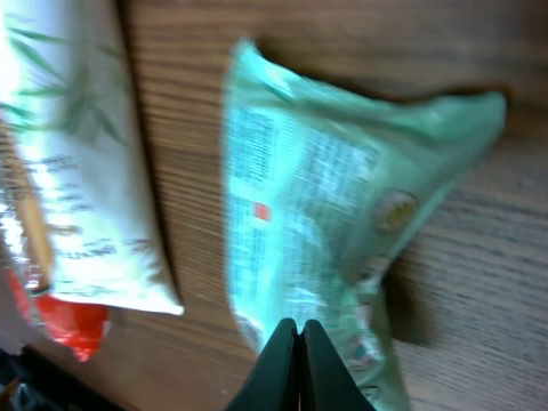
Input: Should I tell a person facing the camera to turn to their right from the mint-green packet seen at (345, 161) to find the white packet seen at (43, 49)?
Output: yes
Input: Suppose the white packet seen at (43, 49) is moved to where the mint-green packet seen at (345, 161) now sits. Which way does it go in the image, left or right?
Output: right
